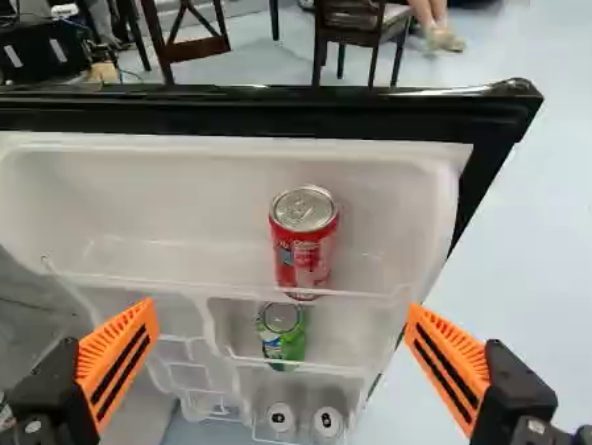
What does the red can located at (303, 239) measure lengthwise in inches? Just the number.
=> 3.4
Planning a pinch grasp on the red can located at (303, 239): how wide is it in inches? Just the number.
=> 1.9
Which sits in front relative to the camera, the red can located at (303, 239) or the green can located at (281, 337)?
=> red can
